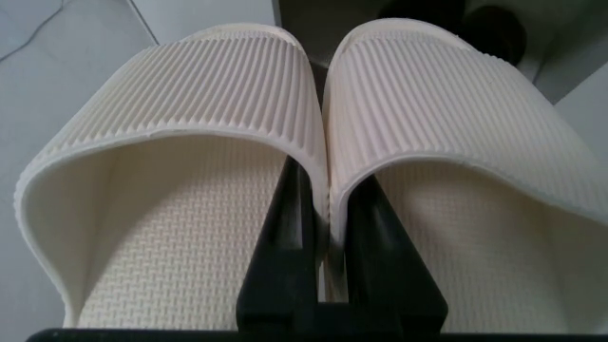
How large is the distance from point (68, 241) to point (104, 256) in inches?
0.60

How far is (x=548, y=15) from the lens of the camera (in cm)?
43.9

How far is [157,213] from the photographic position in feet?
0.45

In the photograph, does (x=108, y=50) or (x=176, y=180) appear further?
(x=108, y=50)

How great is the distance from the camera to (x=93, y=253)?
0.415 ft

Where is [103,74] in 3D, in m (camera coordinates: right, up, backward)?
(-0.624, 0.297, -0.978)

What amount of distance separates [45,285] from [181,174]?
864 mm

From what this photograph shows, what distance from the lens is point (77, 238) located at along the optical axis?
0.12 metres

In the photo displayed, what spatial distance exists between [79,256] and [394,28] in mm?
185

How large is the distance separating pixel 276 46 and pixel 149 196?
0.09m

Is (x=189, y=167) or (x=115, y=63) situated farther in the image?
(x=115, y=63)

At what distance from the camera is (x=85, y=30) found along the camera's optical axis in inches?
41.56

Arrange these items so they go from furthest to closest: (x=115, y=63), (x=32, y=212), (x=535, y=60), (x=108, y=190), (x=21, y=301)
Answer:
(x=115, y=63) > (x=21, y=301) > (x=535, y=60) > (x=108, y=190) > (x=32, y=212)

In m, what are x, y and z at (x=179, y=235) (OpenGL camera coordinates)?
(-0.051, -0.028, -0.131)

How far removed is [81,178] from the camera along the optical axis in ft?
0.40

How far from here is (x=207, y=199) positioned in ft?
0.46

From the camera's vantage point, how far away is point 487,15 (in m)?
0.43
